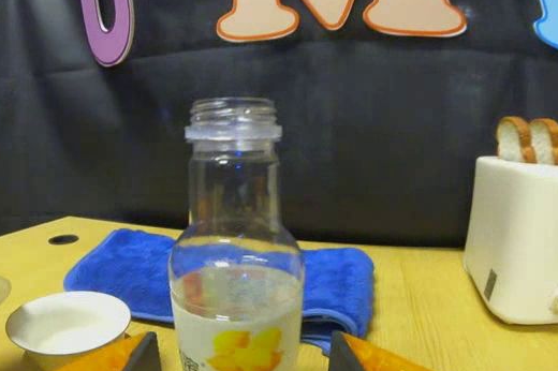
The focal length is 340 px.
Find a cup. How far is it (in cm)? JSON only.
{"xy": [68, 323], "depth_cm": 19.6}
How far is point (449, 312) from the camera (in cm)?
29.2
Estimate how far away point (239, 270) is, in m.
0.13
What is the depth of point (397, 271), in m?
0.42
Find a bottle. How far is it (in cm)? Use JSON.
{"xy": [235, 264], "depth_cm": 12.8}
